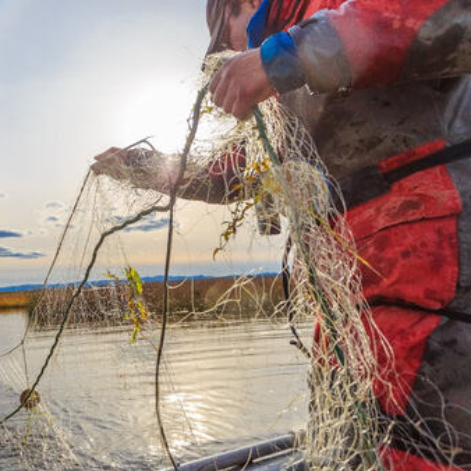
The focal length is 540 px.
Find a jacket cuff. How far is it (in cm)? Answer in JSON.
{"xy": [282, 62], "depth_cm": 80.4}
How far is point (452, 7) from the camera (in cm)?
75.5
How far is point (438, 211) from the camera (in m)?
0.84
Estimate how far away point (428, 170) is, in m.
0.86
